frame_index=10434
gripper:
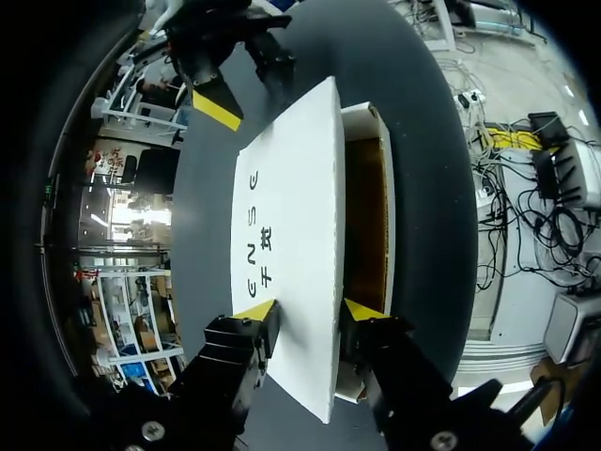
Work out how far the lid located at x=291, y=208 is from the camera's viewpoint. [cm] 11.6 centimetres
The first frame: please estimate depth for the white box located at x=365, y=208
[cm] 13.9 centimetres
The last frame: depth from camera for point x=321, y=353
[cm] 9.3 centimetres
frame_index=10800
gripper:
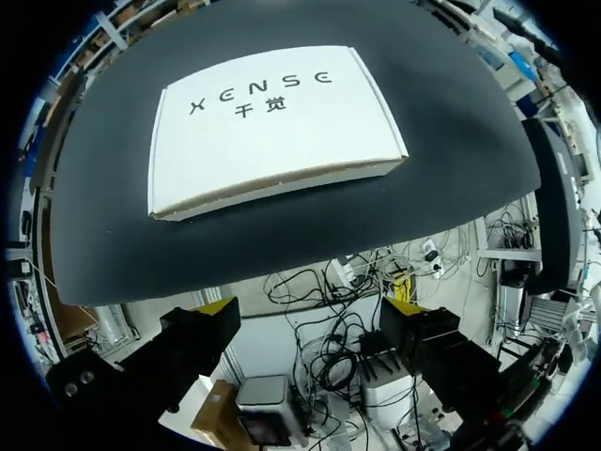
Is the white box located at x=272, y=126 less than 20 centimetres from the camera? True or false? True
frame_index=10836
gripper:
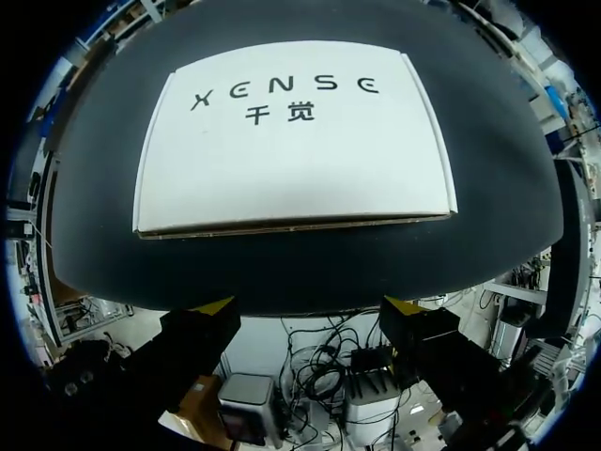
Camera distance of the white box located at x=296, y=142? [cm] 9.3 centimetres
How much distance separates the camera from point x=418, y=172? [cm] 9.6 centimetres
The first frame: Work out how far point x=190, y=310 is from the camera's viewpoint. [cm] 40.9 centimetres
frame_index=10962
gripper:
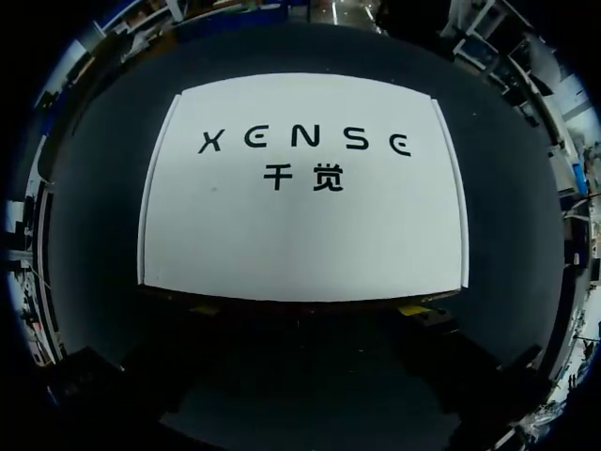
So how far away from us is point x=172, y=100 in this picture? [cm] 14.8 centimetres
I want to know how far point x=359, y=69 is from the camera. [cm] 15.5 centimetres
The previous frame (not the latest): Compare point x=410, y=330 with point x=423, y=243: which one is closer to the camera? Point x=410, y=330
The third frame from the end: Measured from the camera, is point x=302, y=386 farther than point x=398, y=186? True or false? True
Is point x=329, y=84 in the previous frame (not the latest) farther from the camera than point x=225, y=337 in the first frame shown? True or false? True
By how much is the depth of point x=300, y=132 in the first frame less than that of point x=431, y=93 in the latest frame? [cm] 4.6 centimetres
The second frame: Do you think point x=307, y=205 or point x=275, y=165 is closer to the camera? Point x=275, y=165
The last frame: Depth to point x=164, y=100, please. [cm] 14.8 centimetres
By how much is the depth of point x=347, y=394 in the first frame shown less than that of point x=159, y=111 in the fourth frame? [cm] 4.5 centimetres
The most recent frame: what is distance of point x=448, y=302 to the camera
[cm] 13.3 centimetres
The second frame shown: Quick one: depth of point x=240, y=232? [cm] 15.9 centimetres
